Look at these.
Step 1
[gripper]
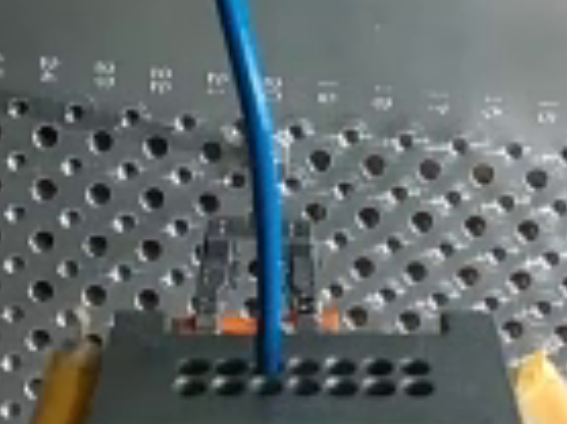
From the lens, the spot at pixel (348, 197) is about 45.2 cm away.
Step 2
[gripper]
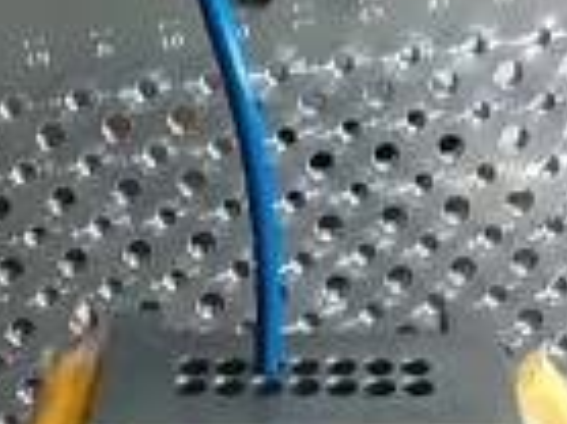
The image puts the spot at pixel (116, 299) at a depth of 38.3 cm.
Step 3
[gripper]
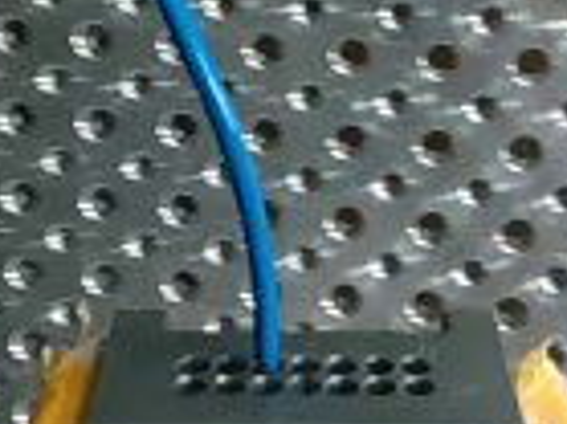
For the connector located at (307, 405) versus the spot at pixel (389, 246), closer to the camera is the connector located at (307, 405).
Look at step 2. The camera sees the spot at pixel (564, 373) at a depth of 39.7 cm.
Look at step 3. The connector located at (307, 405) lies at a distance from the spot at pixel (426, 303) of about 17.8 cm.
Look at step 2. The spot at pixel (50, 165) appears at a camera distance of 37.0 cm.
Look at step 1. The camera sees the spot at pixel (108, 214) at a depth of 45.2 cm.
